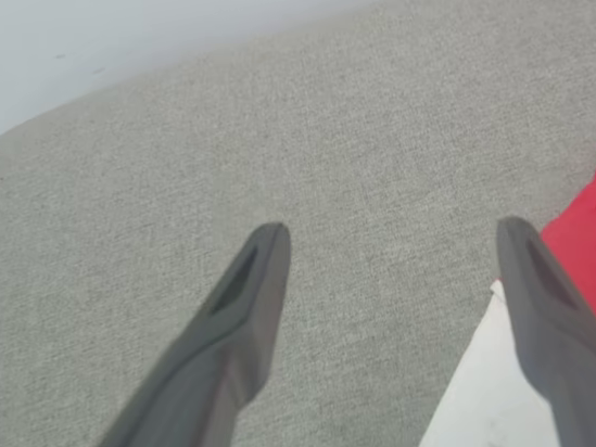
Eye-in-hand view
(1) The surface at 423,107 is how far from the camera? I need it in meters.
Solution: ~0.283 m
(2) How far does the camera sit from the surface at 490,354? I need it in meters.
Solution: ~0.199 m
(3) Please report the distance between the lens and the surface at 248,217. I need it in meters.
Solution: ~0.281 m
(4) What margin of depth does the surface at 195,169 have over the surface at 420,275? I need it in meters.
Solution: ~0.091 m
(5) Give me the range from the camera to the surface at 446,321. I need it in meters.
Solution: ~0.212 m
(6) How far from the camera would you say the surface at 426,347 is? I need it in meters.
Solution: ~0.210 m
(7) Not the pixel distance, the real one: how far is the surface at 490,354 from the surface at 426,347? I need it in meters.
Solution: ~0.026 m
